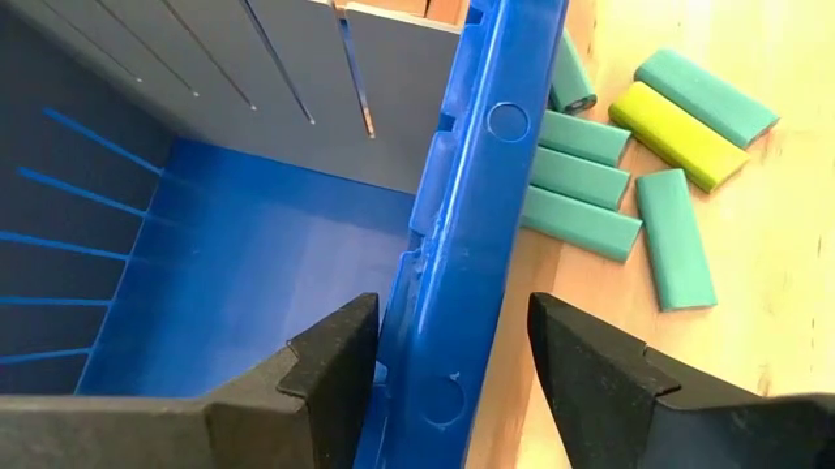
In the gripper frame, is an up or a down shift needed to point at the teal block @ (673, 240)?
down
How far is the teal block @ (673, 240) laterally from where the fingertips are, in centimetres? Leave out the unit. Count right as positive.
12.5
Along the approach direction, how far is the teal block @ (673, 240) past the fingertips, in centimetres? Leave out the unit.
11.4
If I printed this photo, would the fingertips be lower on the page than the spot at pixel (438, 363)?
No
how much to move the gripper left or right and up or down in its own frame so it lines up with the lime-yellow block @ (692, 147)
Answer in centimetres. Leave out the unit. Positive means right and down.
13.8, -2.3
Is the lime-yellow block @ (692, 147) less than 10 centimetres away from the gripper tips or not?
No
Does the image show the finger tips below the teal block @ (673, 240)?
Yes
